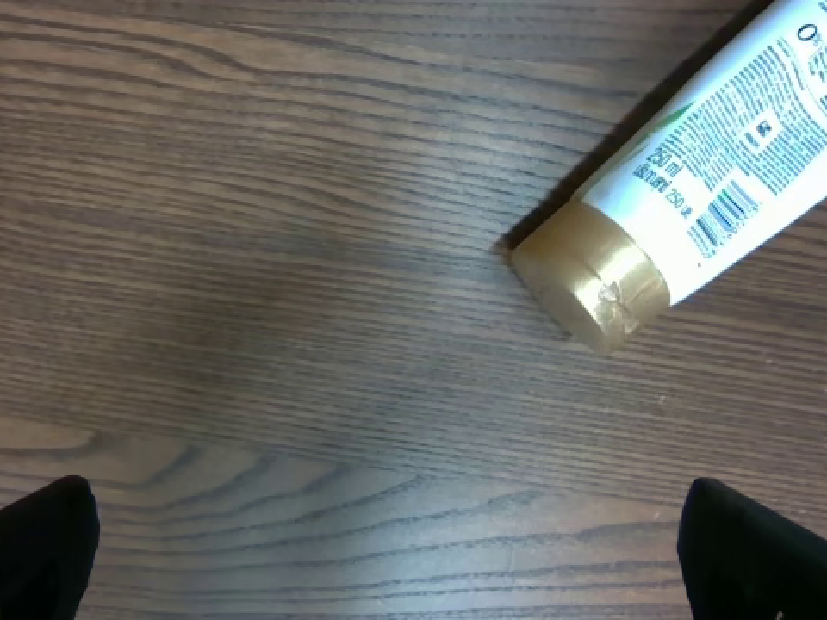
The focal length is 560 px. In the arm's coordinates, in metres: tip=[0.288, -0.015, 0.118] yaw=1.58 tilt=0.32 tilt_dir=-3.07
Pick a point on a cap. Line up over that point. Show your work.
Cap: at (590, 274)
Going straight down, the gripper lands at: (384, 352)
Gap right in the picture ≈ 0.063 m
Gap up in the picture ≈ 0.035 m
Picture right, in the arm's axes = (cos(yaw), sin(yaw)) = (cos(1.58), sin(1.58)) = (-0.009, 1.000)
Picture up, in the arm's axes = (-sin(yaw), cos(yaw)) = (-1.000, -0.009)
Move = gap right · picture right + gap up · picture up = 0.063 · (-0.009, 1.000) + 0.035 · (-1.000, -0.009) = (-0.036, 0.063) m
Target = tip + move = (0.288, -0.015) + (-0.036, 0.063) = (0.252, 0.048) m
Distance to move = √((-0.036)² + 0.063²) = 0.073 m
Lined up before the move (within 0.02 m)? 0.073 ≥ 0.02, so no
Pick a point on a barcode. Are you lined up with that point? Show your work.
Barcode: at (734, 207)
Going straight down, the gripper lands at: (384, 352)
Gap right in the picture ≈ 0.108 m
Gap up in the picture ≈ 0.057 m
Picture right, in the arm's axes = (cos(yaw), sin(yaw)) = (cos(1.58), sin(1.58)) = (-0.009, 1.000)
Picture up, in the arm's axes = (-sin(yaw), cos(yaw)) = (-1.000, -0.009)
Move = gap right · picture right + gap up · picture up = 0.108 · (-0.009, 1.000) + 0.057 · (-1.000, -0.009) = (-0.058, 0.107) m
Target = tip + move = (0.288, -0.015) + (-0.058, 0.107) = (0.230, 0.092) m
Distance to move = √((-0.058)² + 0.107²) = 0.122 m
Lined up (within 0.02 m)? 0.122 ≥ 0.02, so no
